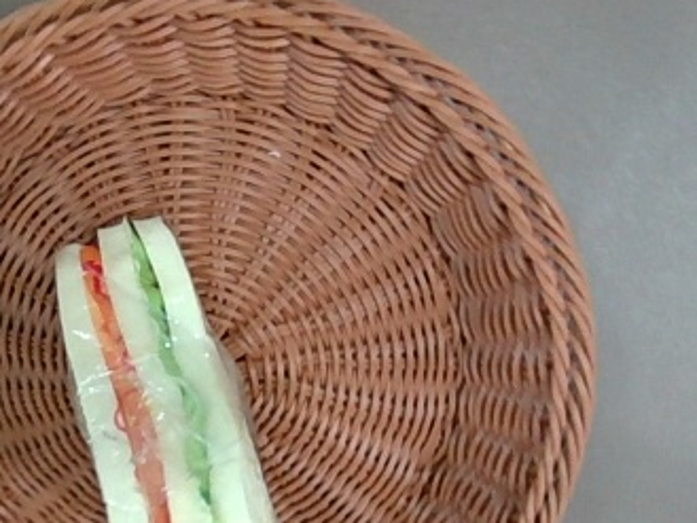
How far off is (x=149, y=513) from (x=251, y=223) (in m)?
0.13

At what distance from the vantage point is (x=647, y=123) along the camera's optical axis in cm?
35.0

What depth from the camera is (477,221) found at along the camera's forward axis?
0.31 meters

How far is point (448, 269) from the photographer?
1.114 feet

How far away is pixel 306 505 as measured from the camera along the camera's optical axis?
1.137 ft

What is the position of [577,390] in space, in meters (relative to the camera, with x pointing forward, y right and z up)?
(0.302, 0.080, -0.047)

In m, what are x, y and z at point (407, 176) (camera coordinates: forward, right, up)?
(0.326, 0.022, 0.032)

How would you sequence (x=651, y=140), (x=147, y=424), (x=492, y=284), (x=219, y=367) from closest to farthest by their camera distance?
(x=147, y=424) → (x=219, y=367) → (x=492, y=284) → (x=651, y=140)

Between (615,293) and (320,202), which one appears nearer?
(320,202)

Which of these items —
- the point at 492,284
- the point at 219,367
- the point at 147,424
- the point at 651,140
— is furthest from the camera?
the point at 651,140

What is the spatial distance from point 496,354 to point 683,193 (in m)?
0.10

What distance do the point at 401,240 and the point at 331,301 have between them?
3.7cm

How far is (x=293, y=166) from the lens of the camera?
0.33 metres

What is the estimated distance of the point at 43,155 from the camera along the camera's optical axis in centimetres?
32.2

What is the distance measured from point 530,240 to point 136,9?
154 millimetres

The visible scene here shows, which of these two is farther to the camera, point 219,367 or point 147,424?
point 219,367

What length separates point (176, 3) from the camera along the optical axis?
10.93 inches

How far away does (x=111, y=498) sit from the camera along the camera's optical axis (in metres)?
0.24

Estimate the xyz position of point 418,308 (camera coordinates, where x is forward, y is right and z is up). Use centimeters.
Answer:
(33.7, 2.7, -1.9)

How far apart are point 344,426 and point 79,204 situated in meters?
0.14

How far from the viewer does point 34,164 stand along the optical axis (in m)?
0.32

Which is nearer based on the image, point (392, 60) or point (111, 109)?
point (392, 60)

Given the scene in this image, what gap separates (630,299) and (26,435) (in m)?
0.26
